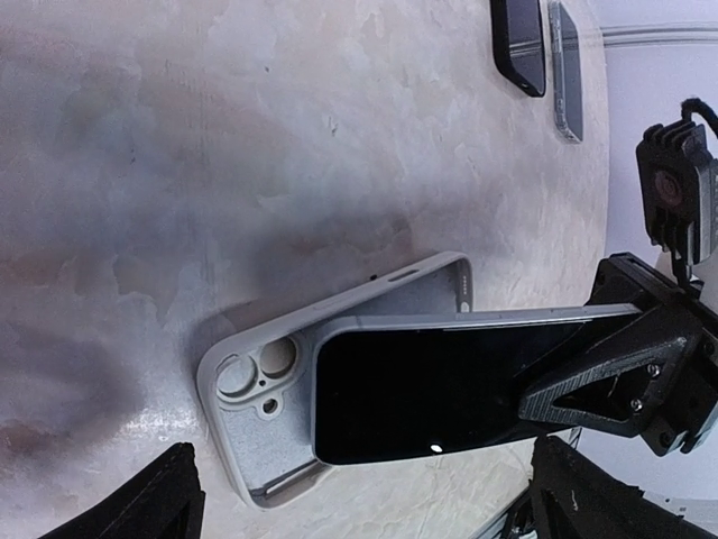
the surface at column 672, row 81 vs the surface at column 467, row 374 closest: surface at column 467, row 374
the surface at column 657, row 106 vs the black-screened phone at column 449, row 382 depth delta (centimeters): 38
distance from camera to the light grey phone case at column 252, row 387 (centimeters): 14
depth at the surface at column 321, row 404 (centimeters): 13
